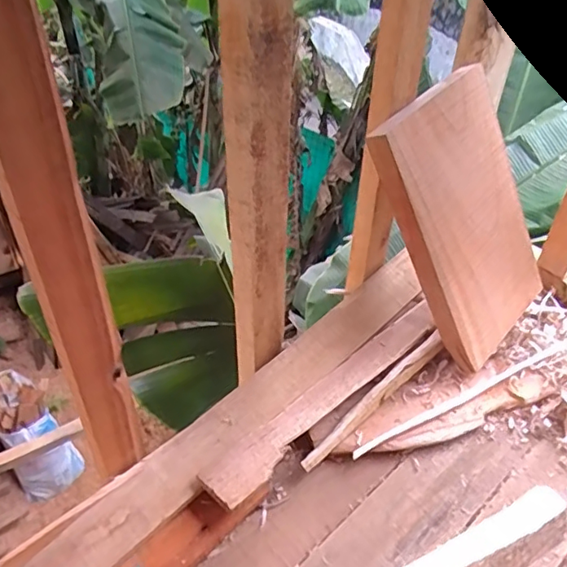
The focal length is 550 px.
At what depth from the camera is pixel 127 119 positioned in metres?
2.420

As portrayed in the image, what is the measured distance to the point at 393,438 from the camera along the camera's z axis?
2.057 ft

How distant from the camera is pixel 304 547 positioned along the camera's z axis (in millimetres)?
557

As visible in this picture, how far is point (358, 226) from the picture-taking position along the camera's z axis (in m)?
0.714

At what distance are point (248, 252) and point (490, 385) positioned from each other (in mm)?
355

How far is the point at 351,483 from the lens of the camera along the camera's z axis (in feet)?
1.991

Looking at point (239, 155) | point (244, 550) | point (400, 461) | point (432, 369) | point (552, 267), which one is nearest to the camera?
point (239, 155)

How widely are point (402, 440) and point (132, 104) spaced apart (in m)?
2.235

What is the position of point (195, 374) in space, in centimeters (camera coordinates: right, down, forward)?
(-18.6, 19.1, 115.7)

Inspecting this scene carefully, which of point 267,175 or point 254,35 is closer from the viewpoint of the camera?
point 254,35

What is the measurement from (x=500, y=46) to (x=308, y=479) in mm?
611

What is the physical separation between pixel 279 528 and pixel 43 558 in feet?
0.738

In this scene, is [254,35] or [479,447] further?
[479,447]

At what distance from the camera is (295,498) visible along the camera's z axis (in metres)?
0.595

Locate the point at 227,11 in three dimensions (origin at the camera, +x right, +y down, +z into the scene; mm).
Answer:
(-45, -220, 445)

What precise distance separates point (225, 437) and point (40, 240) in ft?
0.956

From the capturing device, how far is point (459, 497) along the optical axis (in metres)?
0.596

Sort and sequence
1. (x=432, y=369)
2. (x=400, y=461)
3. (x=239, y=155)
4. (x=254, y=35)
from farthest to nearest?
1. (x=432, y=369)
2. (x=400, y=461)
3. (x=239, y=155)
4. (x=254, y=35)

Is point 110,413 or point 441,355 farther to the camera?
point 441,355

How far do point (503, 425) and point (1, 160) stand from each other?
23.45 inches

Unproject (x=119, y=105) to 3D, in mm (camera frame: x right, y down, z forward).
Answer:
(-731, -792, 2447)

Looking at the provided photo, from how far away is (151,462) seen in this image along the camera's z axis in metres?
0.562

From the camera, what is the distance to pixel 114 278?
32.41 inches
